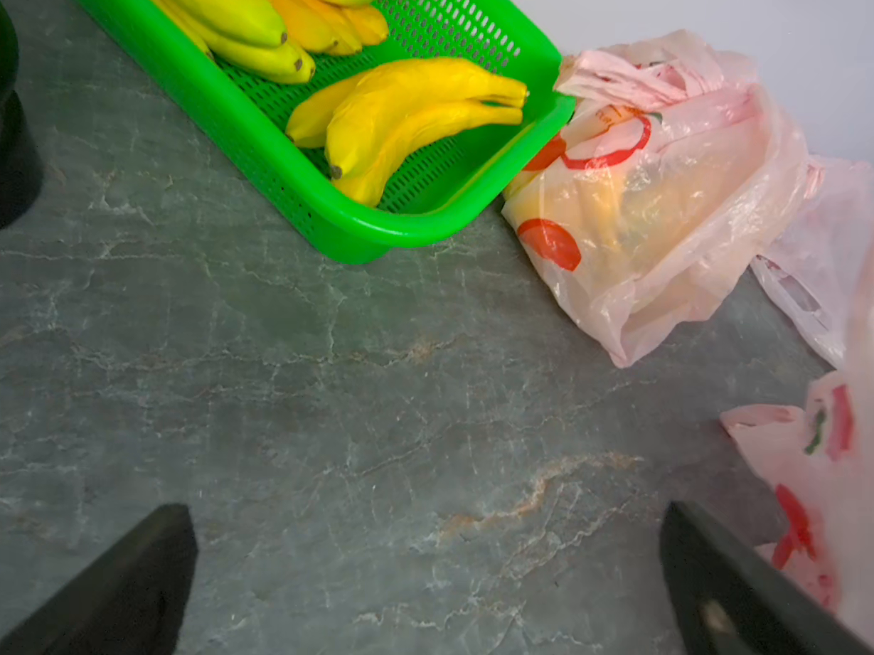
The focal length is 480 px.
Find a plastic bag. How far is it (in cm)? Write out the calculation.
Pixel: (645, 208)
Endpoints: (533, 263), (768, 95)
Size in pixels = √((768 − 533)² + (263 − 95)²) = 289 px
Physical size ≈ 20.6 cm
Distance = focal length × physical size / size in pixels = 480 × 20.6 / 289 = 34.2 cm
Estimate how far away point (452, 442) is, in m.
0.303
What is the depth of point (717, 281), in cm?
34.2
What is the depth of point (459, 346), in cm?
33.8
